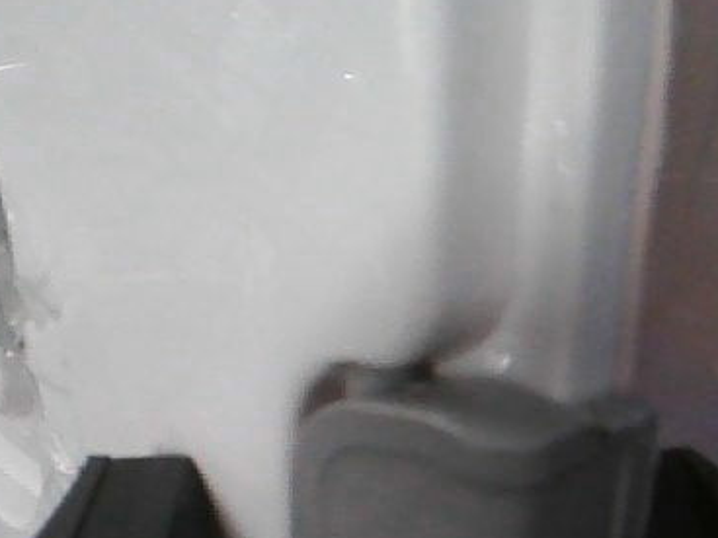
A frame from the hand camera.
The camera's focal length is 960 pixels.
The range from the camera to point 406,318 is 0.084 meters.
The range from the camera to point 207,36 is 0.092 meters.
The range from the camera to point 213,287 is 0.106 meters.
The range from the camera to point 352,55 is 0.080 meters.
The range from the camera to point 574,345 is 0.083 meters.
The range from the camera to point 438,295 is 0.082 meters.
